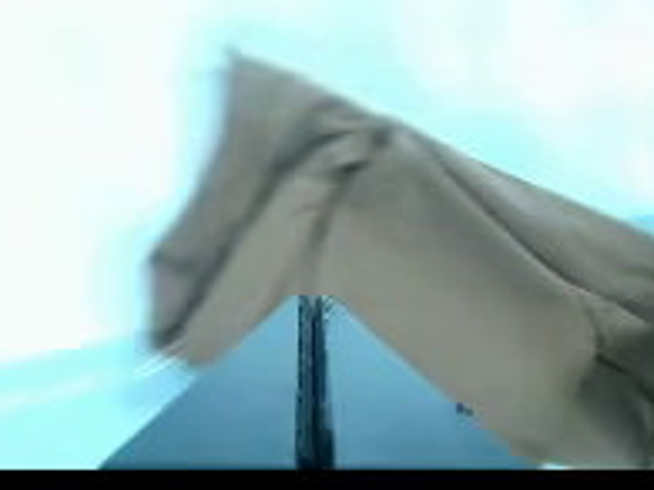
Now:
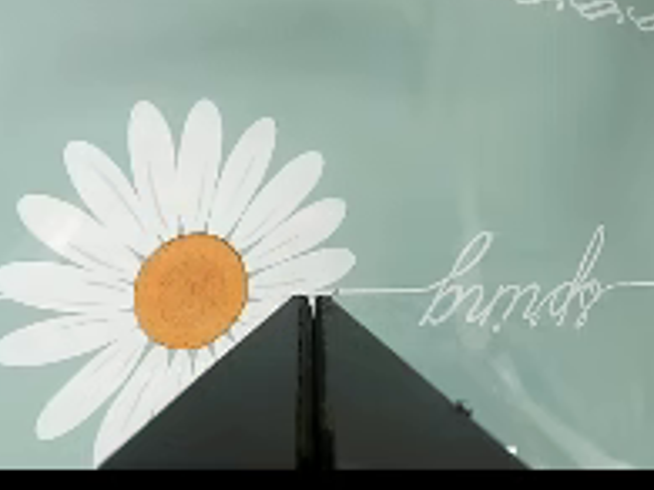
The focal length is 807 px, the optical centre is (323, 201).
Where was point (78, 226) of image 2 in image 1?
out of view
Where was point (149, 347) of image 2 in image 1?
out of view
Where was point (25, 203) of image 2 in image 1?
out of view
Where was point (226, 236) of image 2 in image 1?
out of view
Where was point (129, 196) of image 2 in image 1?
out of view
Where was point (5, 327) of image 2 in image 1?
out of view
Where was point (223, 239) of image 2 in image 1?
out of view
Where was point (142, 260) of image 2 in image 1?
out of view
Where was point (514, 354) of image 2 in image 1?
out of view
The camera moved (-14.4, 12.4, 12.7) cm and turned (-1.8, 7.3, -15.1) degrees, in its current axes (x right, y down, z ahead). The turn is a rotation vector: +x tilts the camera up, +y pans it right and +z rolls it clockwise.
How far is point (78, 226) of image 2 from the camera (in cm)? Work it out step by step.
In image 1: out of view, so can't triangulate
Depth by eye ≈ 23.1 cm
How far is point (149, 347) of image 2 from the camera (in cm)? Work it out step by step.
In image 1: out of view, so can't triangulate
Depth by eye ≈ 24.7 cm
